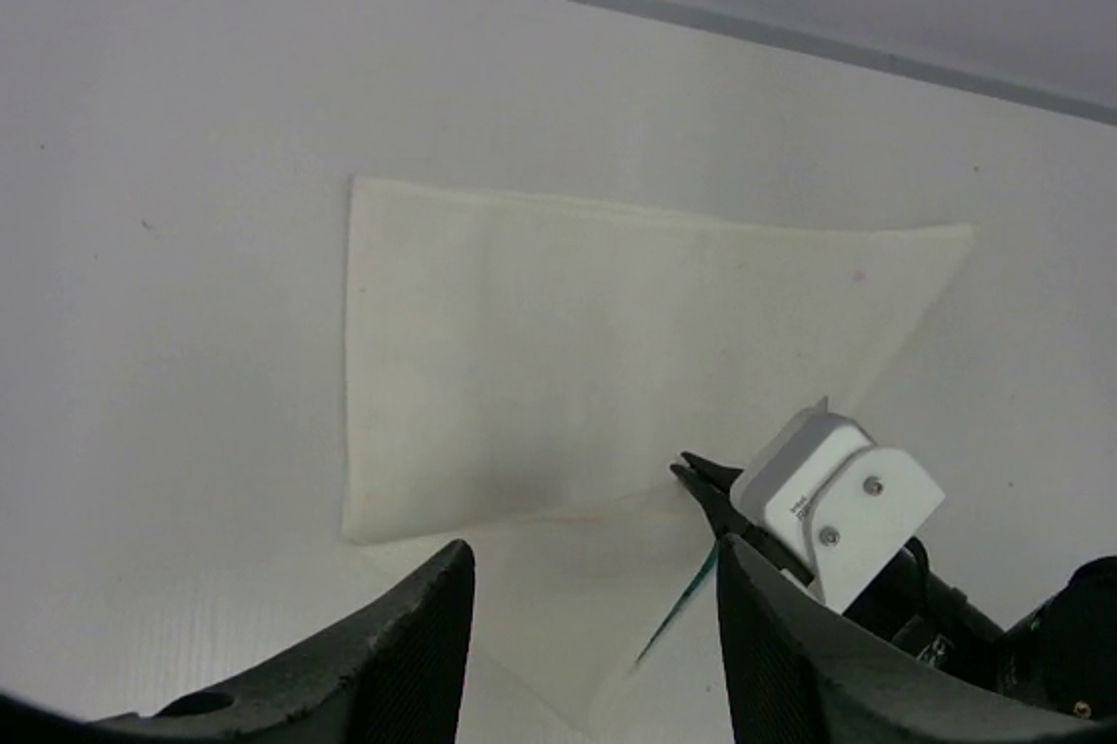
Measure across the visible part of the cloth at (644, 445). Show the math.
Physical size ≈ 31.2 cm
Endpoints: (626, 670), (663, 213)
Size in pixels = √((663 - 626)² + (670 - 213)²) = 458 px
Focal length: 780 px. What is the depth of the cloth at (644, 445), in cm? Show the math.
Depth = focal length · physical size / size in pixels = 780 · 31.2 / 458 = 53.1 cm
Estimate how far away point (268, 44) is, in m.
0.498
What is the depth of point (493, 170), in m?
0.523
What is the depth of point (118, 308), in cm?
43.6
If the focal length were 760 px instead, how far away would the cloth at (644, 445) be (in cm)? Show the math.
Depth = focal length · physical size / size in pixels = 760 · 31.2 / 458 = 51.8 cm
